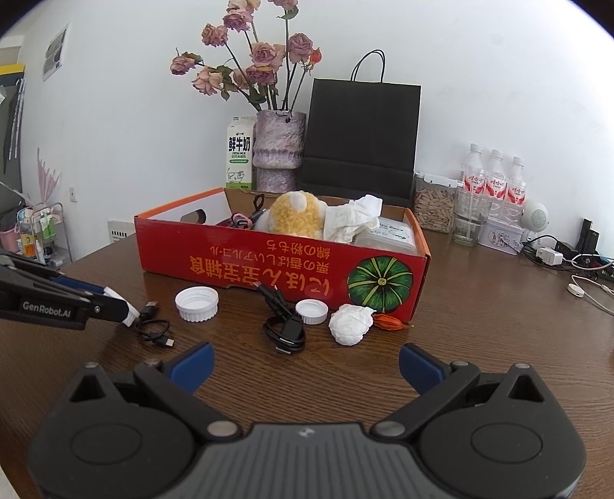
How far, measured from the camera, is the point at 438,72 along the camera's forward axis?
1.737ft

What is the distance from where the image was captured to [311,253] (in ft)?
0.84

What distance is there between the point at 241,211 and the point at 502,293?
1.499 ft

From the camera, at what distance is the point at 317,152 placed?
0.62 meters

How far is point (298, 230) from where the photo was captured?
0.926 feet

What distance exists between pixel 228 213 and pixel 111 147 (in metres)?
0.95

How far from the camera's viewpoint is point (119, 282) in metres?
0.30

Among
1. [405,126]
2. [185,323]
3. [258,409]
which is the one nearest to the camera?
[258,409]

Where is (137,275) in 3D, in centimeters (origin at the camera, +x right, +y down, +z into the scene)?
(-21.9, -0.3, 32.0)

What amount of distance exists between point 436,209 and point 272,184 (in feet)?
1.31

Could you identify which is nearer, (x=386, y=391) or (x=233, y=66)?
(x=386, y=391)

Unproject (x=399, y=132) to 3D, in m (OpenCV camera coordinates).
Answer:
(0.198, -0.313, 0.538)

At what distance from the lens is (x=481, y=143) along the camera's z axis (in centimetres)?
57.0

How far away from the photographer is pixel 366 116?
0.56 metres

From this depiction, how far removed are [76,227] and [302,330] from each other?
1.69 metres

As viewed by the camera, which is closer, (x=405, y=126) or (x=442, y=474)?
(x=442, y=474)

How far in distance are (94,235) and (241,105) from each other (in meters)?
1.07

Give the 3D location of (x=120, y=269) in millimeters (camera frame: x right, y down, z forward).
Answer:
(-256, -11, 330)

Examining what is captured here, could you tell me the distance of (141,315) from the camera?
23.6 centimetres

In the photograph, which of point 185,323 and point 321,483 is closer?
point 321,483

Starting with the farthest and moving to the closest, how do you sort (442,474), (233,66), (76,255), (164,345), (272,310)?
(76,255), (233,66), (272,310), (164,345), (442,474)

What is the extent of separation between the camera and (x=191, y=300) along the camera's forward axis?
9.94 inches

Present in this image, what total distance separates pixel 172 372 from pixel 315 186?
613mm
